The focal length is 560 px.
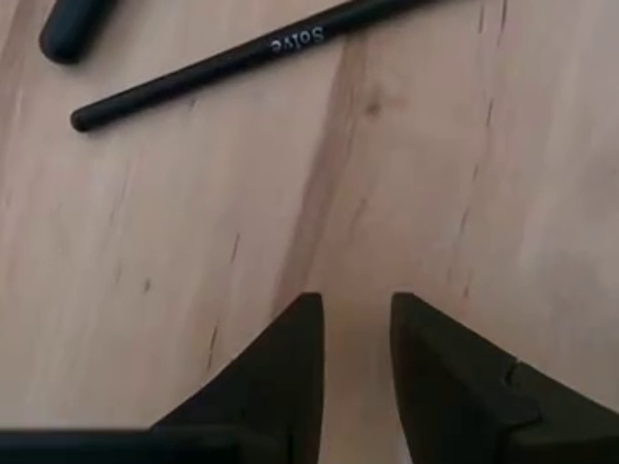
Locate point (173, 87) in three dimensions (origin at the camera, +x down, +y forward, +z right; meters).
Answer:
(-0.031, 0.121, -0.029)

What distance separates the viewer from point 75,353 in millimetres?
118

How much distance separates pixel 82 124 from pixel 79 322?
0.140 ft

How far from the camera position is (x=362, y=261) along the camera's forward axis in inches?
4.53

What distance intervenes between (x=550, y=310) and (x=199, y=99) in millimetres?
84

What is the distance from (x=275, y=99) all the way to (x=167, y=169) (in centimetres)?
2.8

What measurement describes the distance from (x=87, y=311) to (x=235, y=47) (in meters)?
0.065

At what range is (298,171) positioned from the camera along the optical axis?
0.391 ft

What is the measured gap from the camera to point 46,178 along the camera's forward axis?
0.405 ft

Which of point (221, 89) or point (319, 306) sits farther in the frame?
point (221, 89)

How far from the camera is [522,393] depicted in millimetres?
66

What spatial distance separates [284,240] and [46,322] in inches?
2.11

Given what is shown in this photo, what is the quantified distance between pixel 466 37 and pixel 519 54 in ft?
0.038

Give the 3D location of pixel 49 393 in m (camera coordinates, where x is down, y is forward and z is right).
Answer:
(0.034, 0.117, -0.054)

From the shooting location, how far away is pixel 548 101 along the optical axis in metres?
0.116

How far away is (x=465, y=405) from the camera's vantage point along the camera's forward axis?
6.7 cm

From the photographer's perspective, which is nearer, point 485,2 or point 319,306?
point 319,306

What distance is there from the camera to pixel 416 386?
8.5cm

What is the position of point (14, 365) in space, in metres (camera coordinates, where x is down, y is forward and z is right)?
(0.028, 0.118, -0.062)

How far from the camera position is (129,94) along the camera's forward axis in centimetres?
12.1

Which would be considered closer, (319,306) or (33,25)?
(319,306)
